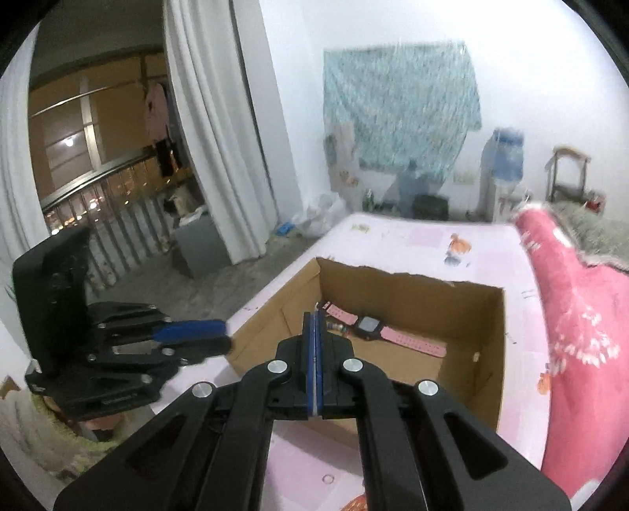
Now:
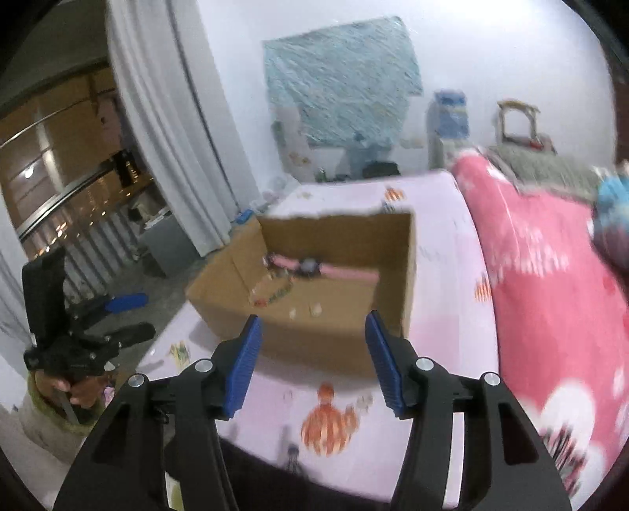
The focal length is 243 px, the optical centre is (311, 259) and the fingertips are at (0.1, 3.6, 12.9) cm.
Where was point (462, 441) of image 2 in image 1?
out of view
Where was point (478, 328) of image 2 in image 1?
[535, 424]
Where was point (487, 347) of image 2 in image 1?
[537, 443]
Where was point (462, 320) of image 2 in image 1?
[523, 415]
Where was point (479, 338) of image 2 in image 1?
[533, 433]
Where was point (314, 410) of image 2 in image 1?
[356, 501]
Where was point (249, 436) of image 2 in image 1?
out of view
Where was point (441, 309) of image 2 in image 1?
[512, 405]
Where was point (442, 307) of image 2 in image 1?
[512, 402]
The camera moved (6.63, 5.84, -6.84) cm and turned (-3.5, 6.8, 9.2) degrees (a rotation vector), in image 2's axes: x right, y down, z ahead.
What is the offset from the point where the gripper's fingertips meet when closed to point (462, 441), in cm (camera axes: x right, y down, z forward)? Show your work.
Match in image 1: out of view, so can't triangulate
Depth by eye ≈ 15.9 cm
Right of the camera ≈ 15.5 cm
Down from the camera ≈ 18.7 cm
Offset = (right, down, depth) - fingertips = (15.5, 18.7, 15.9) - (0.1, 3.6, 12.9) = (15.4, 15.1, 3.0) cm
Between the fingers? no
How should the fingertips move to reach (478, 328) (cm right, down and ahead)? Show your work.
Match in image 1: (535, 424)
Lens distortion: too large to triangulate
Depth by eye ≈ 25.7 cm
Right of the camera ≈ 22.2 cm
Down from the camera ≈ 9.2 cm
Offset = (right, down, depth) - fingertips = (22.2, 9.2, 25.7) - (0.1, 3.6, 12.9) = (22.1, 5.6, 12.8) cm
Between the fingers? no
